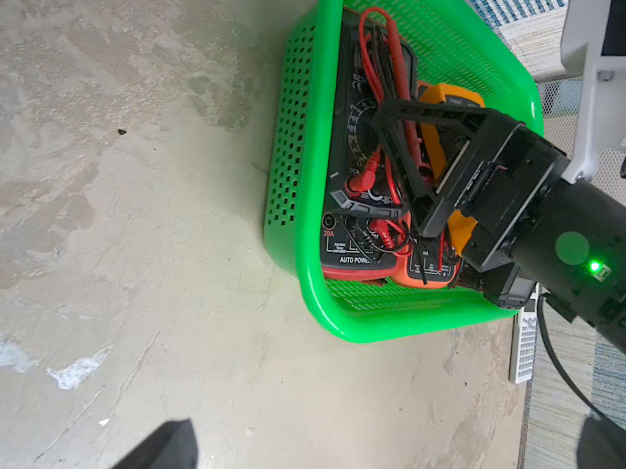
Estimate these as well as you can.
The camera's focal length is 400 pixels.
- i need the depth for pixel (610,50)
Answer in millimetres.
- Around 181 mm.
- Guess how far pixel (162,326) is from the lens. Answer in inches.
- Around 11.4 in.
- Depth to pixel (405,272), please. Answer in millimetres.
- Around 328 mm.
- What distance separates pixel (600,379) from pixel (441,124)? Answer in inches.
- Around 28.0 in.
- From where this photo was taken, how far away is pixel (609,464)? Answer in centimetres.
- Around 7.7 cm.
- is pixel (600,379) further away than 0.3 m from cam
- Yes.
